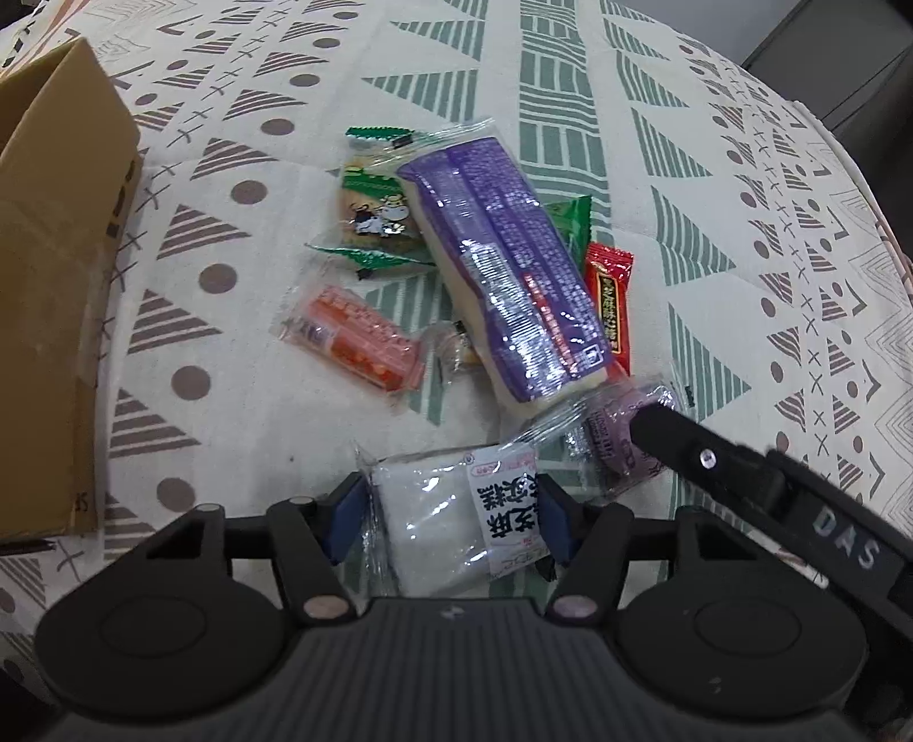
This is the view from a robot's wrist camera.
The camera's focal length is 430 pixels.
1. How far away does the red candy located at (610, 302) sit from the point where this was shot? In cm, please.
18.7 cm
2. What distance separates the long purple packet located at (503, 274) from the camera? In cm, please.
14.4 cm
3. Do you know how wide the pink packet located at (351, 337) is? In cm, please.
2.5 cm
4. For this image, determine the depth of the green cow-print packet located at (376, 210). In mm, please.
173 mm
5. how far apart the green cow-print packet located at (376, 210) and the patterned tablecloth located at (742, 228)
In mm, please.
262 mm
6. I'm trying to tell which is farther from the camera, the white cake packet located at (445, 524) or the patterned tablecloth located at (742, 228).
the patterned tablecloth
